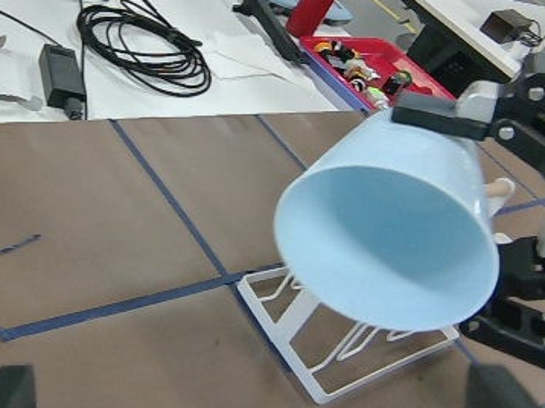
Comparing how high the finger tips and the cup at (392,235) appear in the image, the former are lower.
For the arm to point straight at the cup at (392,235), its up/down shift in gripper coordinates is 2.4 cm down.
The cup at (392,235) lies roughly 22.5 cm from the fingertips.
